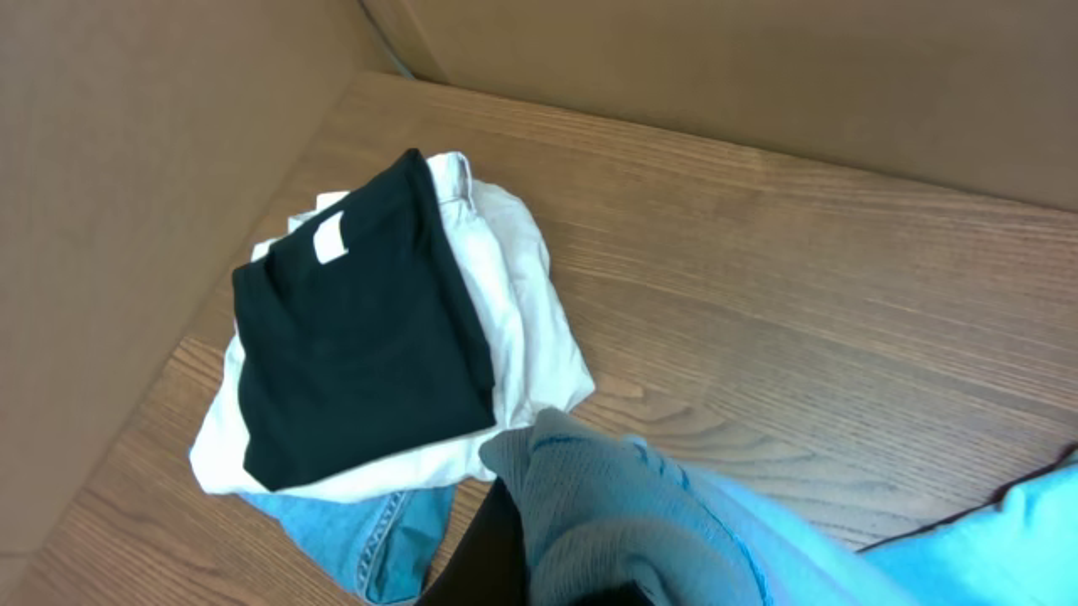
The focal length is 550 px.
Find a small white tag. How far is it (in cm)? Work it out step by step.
Location: (330, 249)
Endpoints: (327, 219), (331, 259)
Span in the image = sqrt((331 - 327)^2 + (259 - 219)^2) = 40 px
True span ≈ 3.1 cm
Distance from the camera = focal length * true span / span in the image = 550 * 3.1 / 40 = 42.6 cm
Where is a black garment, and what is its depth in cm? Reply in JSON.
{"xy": [368, 372], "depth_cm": 38.2}
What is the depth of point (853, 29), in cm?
36.9
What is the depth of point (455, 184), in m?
0.429
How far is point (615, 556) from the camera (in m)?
0.065
